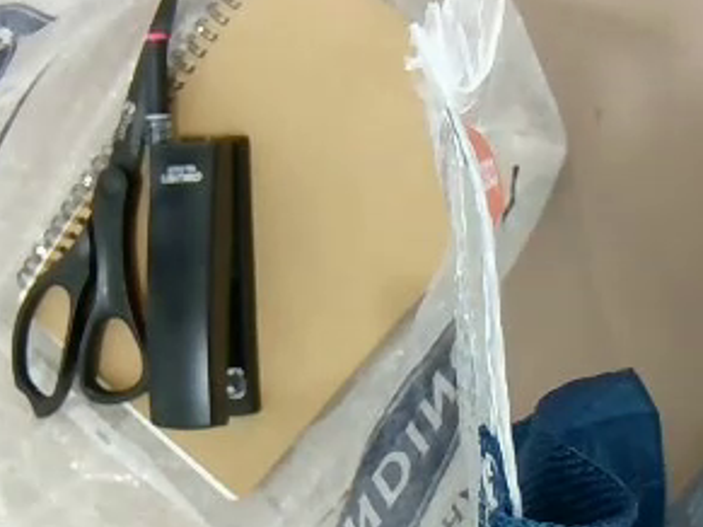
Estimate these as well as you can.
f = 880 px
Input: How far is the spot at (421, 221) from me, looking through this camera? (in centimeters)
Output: It's about 32.1cm away.
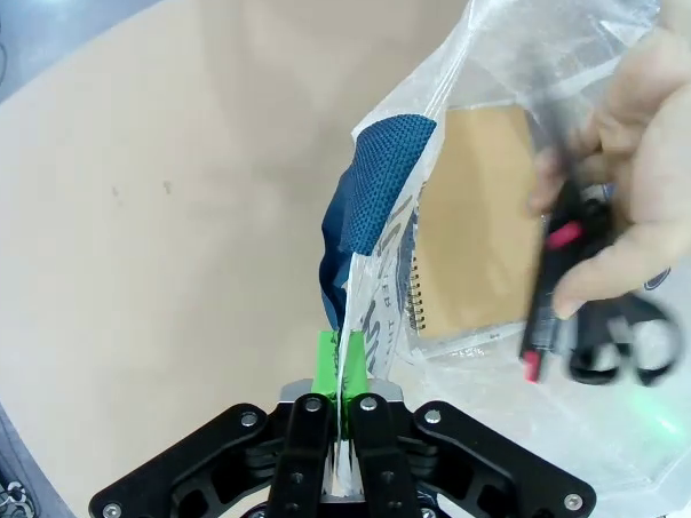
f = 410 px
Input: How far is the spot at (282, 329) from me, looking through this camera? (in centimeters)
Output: It's about 38.8cm away.
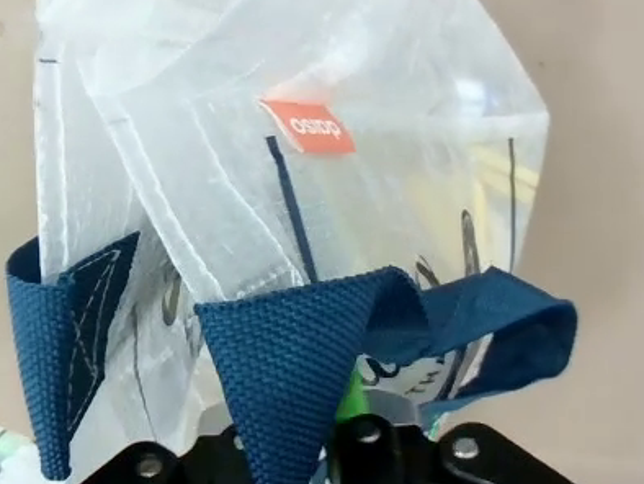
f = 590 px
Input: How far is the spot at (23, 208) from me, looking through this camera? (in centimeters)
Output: It's about 38.9cm away.
